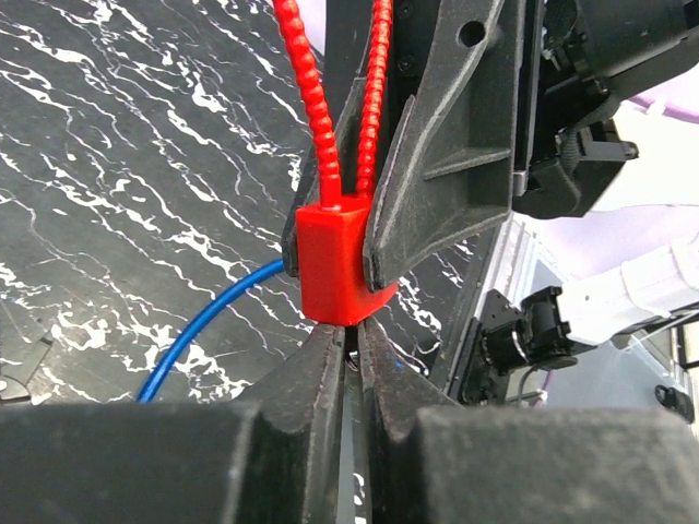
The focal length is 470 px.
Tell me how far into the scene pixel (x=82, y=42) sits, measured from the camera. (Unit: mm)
495 millimeters.
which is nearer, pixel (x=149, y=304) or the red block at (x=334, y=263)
The red block at (x=334, y=263).
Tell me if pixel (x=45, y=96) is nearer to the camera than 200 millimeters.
No.
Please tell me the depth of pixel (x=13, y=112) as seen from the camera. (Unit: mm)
426 millimeters.
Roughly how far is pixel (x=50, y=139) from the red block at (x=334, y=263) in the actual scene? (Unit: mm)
431 millimeters.
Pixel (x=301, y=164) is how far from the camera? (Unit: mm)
599 millimeters.
